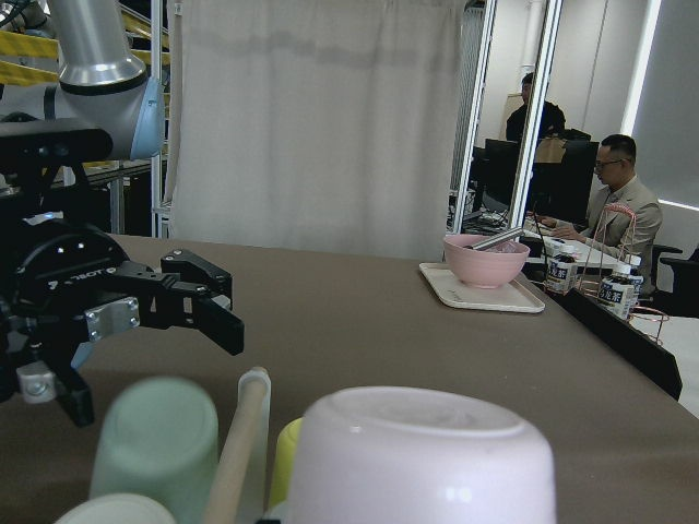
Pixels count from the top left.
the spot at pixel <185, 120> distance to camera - 187 centimeters.
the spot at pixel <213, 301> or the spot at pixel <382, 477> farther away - The spot at pixel <213, 301>.
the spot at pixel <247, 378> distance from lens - 31 centimeters.
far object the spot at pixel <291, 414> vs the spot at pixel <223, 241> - The spot at pixel <223, 241>.
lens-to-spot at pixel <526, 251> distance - 115 centimeters.
